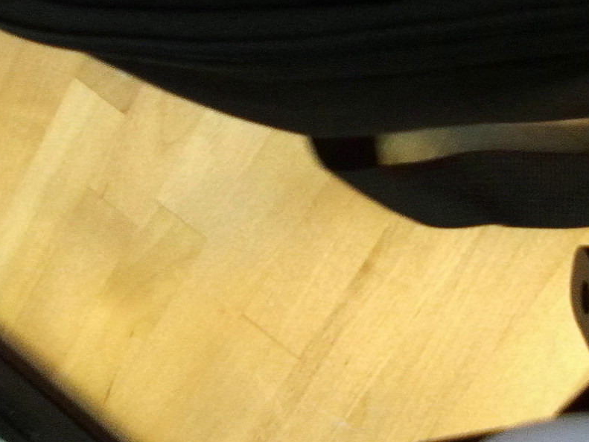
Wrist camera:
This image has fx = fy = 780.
Where along the depth axis is the spot at <52, 202>, counting from the camera, in meters? -> 0.336 m
Tell me if the spot at <313, 277> is nearer to the camera than 0.21 m. -> No
What's the camera depth reading for the spot at <136, 218>, in meters? -> 0.323 m
Say the depth of the spot at <144, 431>. Answer in meters. -> 0.336 m
What's the straight distance from the spot at <52, 202> over to the spot at <8, 429>, in meters? -> 0.098 m
Find the distance between the spot at <49, 122> and the camera. Answer in meters. -> 0.331 m
In three-dimensional space, how far apart are the spot at <144, 431> and the spot at <155, 176>, in meters? -> 0.108 m
